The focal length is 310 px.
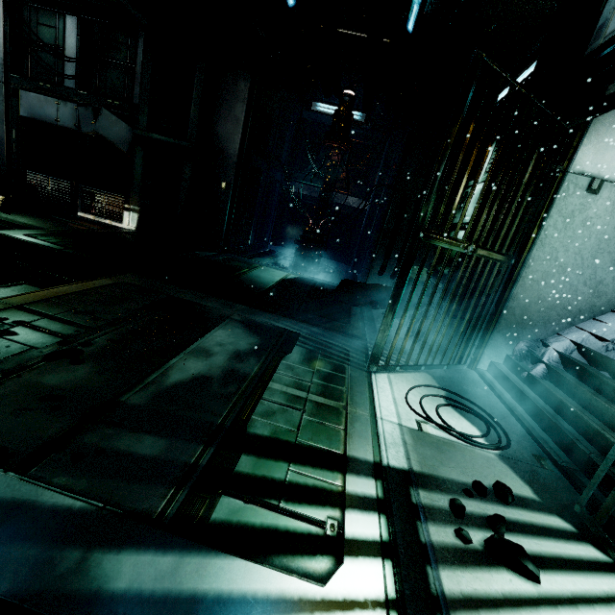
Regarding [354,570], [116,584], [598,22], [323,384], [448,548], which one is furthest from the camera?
[598,22]

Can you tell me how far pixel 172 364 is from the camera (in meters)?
2.50

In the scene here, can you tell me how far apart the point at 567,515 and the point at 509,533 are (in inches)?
23.9

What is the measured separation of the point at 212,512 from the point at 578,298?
15.1 ft

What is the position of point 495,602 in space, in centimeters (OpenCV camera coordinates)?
(85, 133, 138)

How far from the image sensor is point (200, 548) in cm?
129

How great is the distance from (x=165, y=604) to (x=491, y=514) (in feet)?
5.91

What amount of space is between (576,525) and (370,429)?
1366 mm

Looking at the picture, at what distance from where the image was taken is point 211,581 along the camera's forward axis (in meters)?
1.19

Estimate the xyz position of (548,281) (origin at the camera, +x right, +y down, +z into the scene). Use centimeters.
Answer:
(298, -33, 380)

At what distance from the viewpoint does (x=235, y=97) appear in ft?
22.7

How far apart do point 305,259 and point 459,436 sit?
6.60m

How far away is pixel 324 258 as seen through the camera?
11.1 metres

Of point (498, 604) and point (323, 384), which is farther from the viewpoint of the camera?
point (323, 384)

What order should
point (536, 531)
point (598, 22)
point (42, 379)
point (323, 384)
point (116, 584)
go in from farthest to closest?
point (598, 22)
point (323, 384)
point (42, 379)
point (536, 531)
point (116, 584)

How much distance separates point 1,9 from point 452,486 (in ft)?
41.0

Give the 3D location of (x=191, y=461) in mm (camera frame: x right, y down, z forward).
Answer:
(-629, 838, 1671)

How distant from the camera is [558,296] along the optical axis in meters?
3.83

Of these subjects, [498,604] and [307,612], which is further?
[498,604]

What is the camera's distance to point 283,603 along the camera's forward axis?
1181 millimetres

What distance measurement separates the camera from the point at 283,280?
6527 millimetres

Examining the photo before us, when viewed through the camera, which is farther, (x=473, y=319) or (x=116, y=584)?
(x=473, y=319)

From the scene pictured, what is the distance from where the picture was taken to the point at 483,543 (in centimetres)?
166
